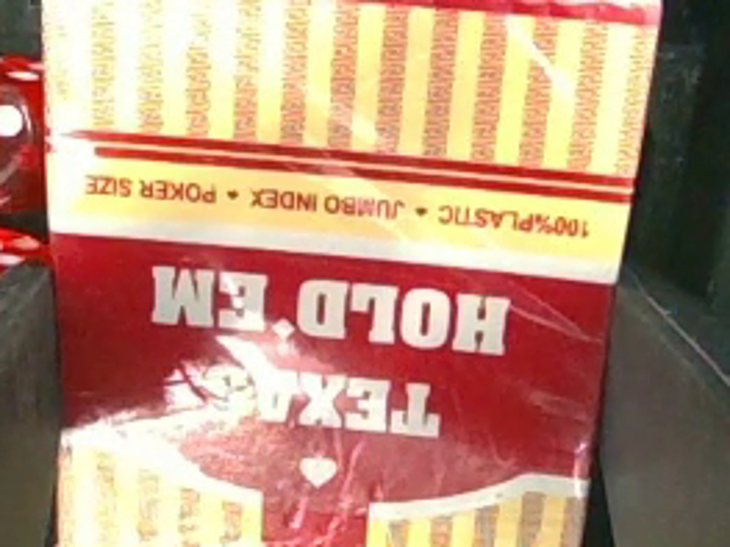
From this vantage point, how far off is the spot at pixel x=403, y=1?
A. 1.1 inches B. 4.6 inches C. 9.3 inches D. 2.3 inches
B
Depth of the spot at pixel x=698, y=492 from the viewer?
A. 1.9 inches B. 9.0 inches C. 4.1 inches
C
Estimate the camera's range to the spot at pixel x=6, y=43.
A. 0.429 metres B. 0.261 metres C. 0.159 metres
C
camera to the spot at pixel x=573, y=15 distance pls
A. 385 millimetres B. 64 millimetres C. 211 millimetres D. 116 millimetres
D
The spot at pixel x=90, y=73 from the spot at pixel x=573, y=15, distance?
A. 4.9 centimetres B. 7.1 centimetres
A
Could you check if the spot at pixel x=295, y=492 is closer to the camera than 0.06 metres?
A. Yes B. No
B
